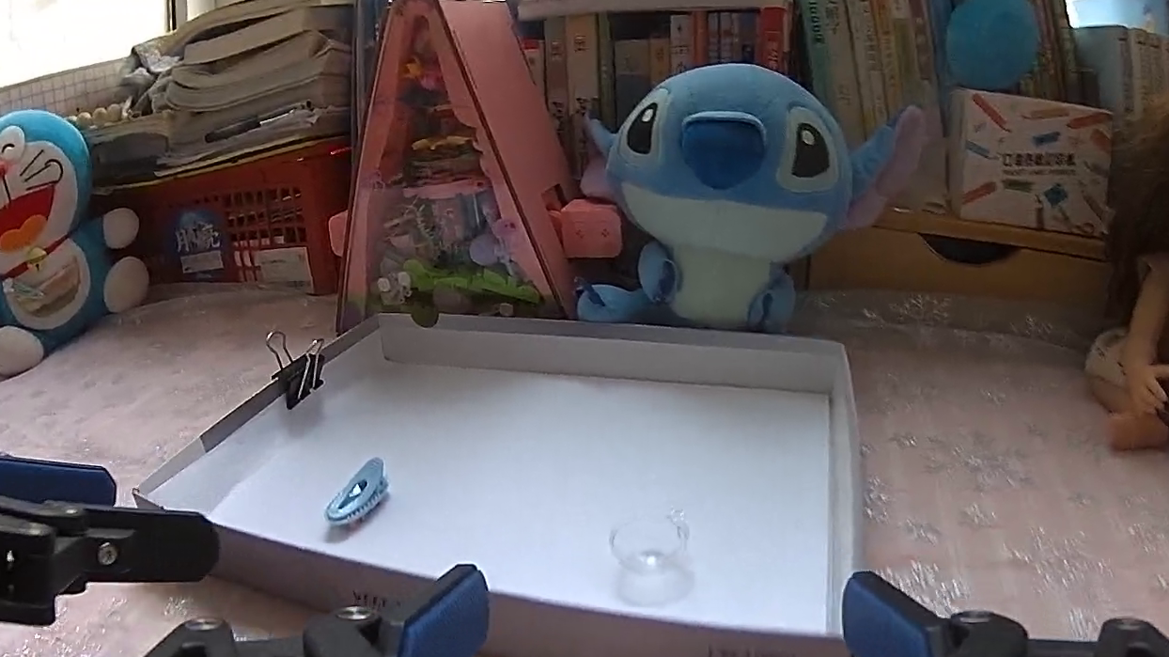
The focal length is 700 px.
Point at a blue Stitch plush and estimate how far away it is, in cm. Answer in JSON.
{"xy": [729, 164], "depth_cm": 36.7}
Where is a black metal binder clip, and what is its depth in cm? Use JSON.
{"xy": [302, 372], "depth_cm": 35.6}
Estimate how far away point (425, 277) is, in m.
0.449
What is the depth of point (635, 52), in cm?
50.0
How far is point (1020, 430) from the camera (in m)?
0.367
